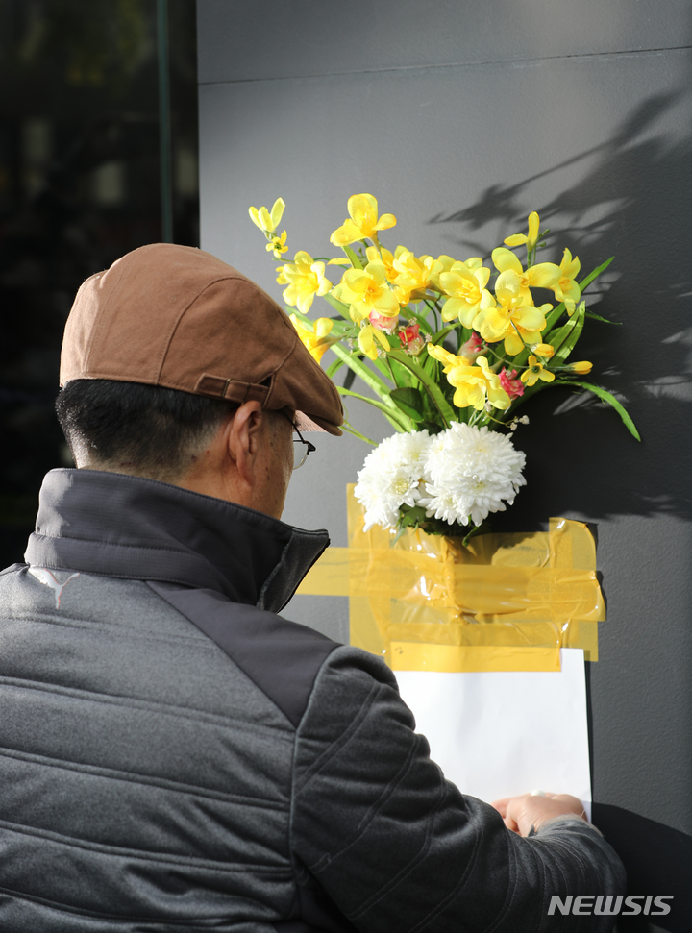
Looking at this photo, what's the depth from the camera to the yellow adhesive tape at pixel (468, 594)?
130 cm.
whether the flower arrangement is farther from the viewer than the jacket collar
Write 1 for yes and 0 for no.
1
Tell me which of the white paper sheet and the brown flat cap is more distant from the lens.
The white paper sheet, by depth.
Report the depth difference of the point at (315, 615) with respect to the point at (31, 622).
It's 49 cm farther away.
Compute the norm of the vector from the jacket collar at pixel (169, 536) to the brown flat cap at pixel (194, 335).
Roughly 16 cm in a straight line.
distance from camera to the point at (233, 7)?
About 142 cm from the camera.
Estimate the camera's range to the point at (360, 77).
About 137 cm.
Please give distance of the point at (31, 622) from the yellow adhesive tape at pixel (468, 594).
roughly 54 cm
